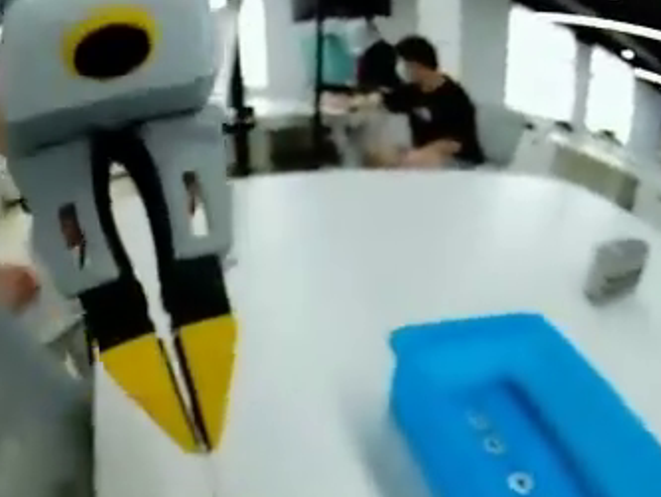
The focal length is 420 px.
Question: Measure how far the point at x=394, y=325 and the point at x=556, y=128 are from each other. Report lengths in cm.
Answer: 547.3 centimeters

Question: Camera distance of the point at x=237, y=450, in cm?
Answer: 21.1 centimeters

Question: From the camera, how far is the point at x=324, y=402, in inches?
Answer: 9.9 inches

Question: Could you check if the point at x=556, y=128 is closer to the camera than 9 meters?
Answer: yes

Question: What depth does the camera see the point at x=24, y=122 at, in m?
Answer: 0.103 meters

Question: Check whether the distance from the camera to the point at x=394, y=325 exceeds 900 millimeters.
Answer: no

